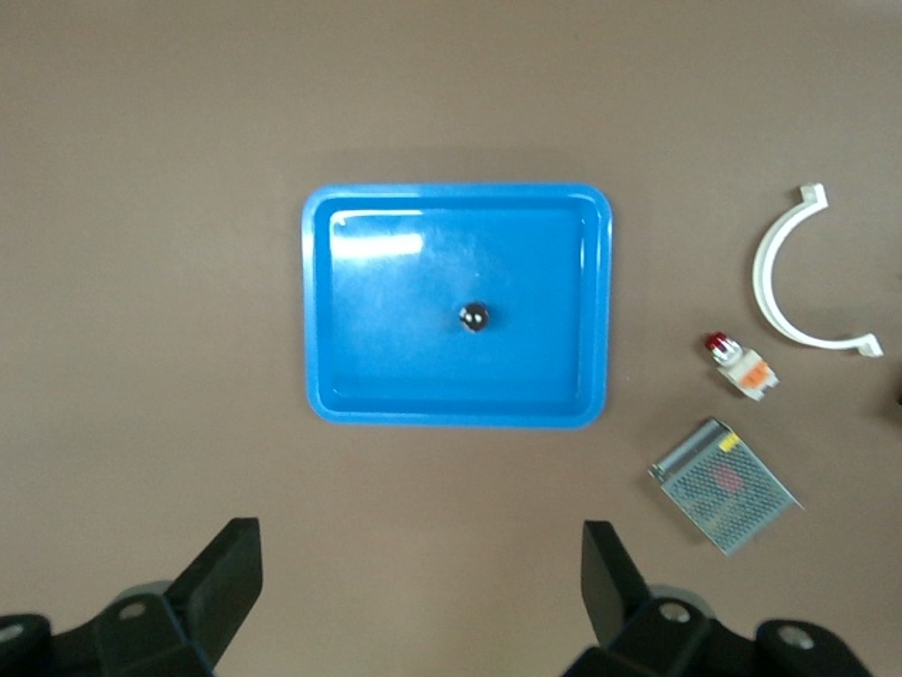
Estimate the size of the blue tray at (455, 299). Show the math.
Actual size ~ 33.5 cm
Opposite edges: (305, 306), (608, 306)
Size in pixels = 608 - 305 = 303 px
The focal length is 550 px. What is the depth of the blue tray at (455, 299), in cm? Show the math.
Depth = focal length * actual size / size in pixels = 550 * 33.5 / 303 = 60.8 cm
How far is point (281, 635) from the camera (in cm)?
69.4
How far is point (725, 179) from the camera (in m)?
0.593
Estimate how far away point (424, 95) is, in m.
0.599
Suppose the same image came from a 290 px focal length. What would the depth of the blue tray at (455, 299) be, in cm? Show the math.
Depth = focal length * actual size / size in pixels = 290 * 33.5 / 303 = 32.1 cm
